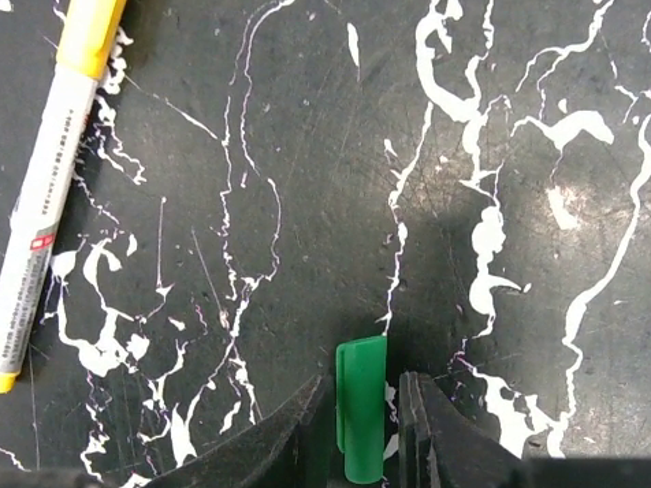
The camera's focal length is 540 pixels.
Q: Follow the gripper's pointing line: does it get within 2 inches of the yellow-capped pen located at (43, 194)? Reply YES or NO.
A: NO.
Q: If the end effector travels 0.7 inches straight along where it's pointed, does it stop short of the yellow-capped pen located at (43, 194)? Reply YES or NO.
A: YES.
